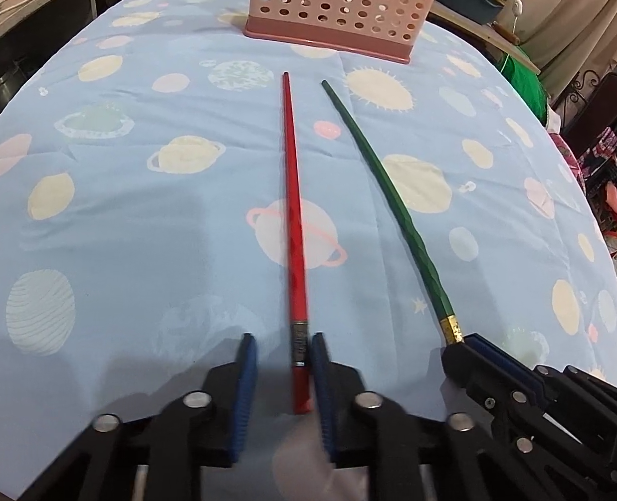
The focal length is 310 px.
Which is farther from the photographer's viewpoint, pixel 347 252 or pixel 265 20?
pixel 265 20

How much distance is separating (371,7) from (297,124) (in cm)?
17.6

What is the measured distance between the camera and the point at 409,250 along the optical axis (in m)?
0.17

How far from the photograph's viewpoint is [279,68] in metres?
0.23

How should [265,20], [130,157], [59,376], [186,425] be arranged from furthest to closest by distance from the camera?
[265,20], [130,157], [59,376], [186,425]

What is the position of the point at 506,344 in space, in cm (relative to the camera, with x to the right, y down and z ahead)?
(12.2, 5.5, 15.2)

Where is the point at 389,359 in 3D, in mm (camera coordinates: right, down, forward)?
(39, 50, 134)

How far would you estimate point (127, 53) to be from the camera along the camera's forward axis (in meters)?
0.21

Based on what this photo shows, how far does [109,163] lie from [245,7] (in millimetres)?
315

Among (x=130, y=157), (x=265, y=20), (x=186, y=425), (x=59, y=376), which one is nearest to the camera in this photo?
(x=186, y=425)

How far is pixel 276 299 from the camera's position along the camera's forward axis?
137 mm

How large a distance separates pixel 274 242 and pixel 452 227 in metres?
0.12

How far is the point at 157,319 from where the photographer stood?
120mm

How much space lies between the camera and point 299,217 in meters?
0.16

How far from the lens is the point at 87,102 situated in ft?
0.56

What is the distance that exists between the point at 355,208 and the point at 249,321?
0.09 m

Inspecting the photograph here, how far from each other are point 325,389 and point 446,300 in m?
0.10

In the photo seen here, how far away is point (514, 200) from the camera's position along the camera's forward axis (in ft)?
0.71

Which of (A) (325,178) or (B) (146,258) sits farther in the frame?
(A) (325,178)

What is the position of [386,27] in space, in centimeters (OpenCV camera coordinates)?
(8.7, -23.2, 25.1)

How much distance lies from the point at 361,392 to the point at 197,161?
5.78 inches

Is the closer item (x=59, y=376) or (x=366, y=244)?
(x=59, y=376)

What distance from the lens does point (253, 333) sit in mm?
127
